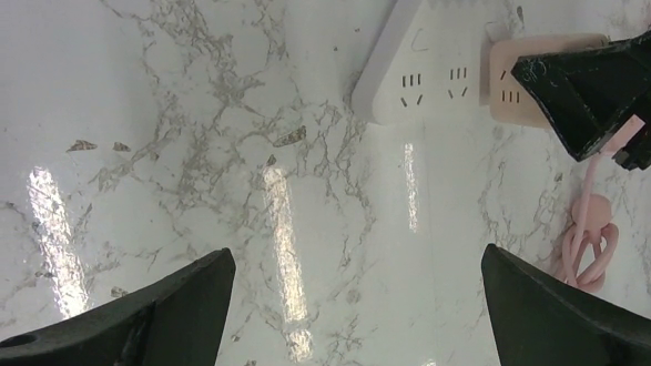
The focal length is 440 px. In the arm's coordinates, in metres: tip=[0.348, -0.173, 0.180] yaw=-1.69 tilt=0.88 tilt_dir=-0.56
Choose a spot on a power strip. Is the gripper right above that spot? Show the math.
Power strip: pixel (427, 67)
Where the gripper would land: (249, 209)
Error right in the image ≈ 0.118 m
Error up in the image ≈ 0.098 m
Image right, in the arm's axes = (cos(yaw), sin(yaw)) = (cos(-1.69), sin(-1.69)) = (-0.119, -0.993)
Image up, in the arm's axes = (-sin(yaw), cos(yaw)) = (0.993, -0.119)
Move = error right × image right + error up × image up = 0.118 × (-0.119, -0.993) + 0.098 × (0.993, -0.119) = (0.083, -0.129) m
New position = tip + move = (0.348, -0.173) + (0.083, -0.129) = (0.431, -0.302) m
Distance to move = √(0.083² + (-0.129)²) = 0.153 m
Lined up (within 0.02 m)? 0.153 ≥ 0.02, so no
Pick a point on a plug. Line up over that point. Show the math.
Plug: pixel (521, 94)
Where the gripper would land: (249, 209)
Error right in the image ≈ 0.166 m
Error up in the image ≈ 0.076 m
Image right, in the arm's axes = (cos(yaw), sin(yaw)) = (cos(-1.69), sin(-1.69)) = (-0.119, -0.993)
Image up, in the arm's axes = (-sin(yaw), cos(yaw)) = (0.993, -0.119)
Move = error right × image right + error up × image up = 0.166 × (-0.119, -0.993) + 0.076 × (0.993, -0.119) = (0.056, -0.174) m
New position = tip + move = (0.348, -0.173) + (0.056, -0.174) = (0.404, -0.347) m
Distance to move = √(0.056² + (-0.174)²) = 0.183 m
Already lined up (within 0.02 m)? 0.183 ≥ 0.02, so no
